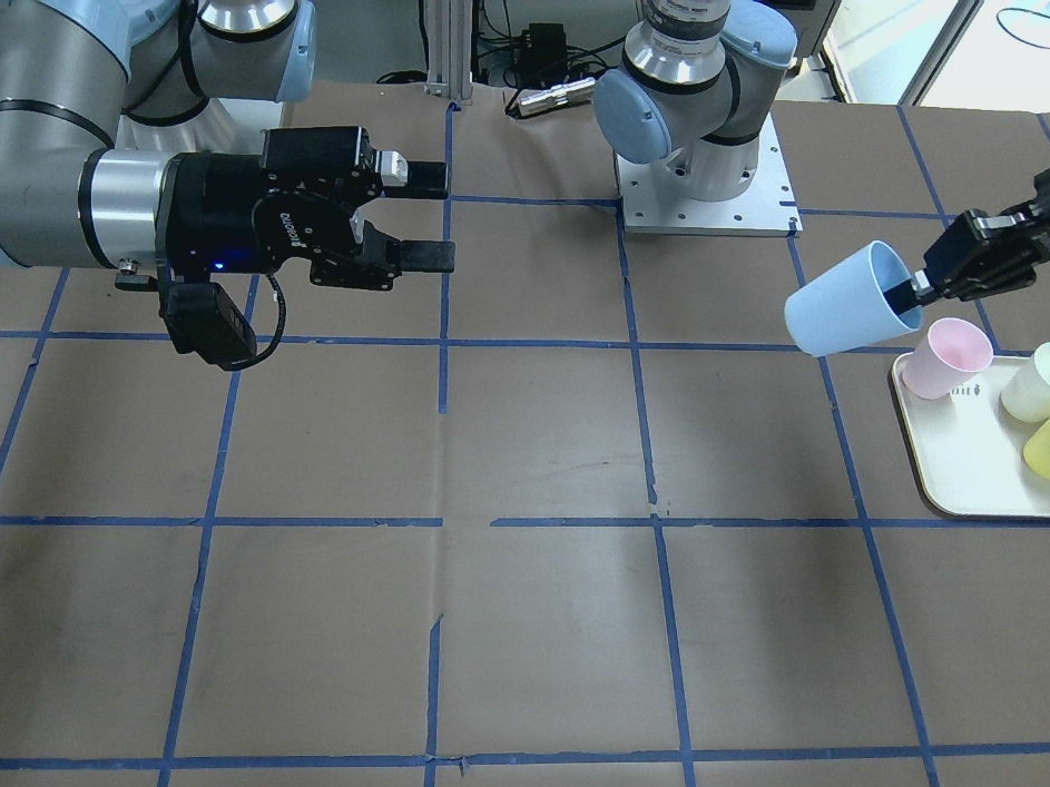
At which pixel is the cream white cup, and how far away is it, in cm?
(1038, 385), 89.4 cm
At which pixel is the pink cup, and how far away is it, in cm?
(952, 351), 94.3 cm
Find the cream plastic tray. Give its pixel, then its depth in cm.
(967, 449), 92.7 cm
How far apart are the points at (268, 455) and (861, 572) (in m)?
0.671
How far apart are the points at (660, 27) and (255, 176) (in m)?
0.548
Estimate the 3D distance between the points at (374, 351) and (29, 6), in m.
0.519
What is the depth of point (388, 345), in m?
0.961
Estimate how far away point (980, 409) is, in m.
0.952
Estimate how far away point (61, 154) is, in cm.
47.5
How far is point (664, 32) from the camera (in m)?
0.830
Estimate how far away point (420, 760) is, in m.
0.734
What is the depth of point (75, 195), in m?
0.467
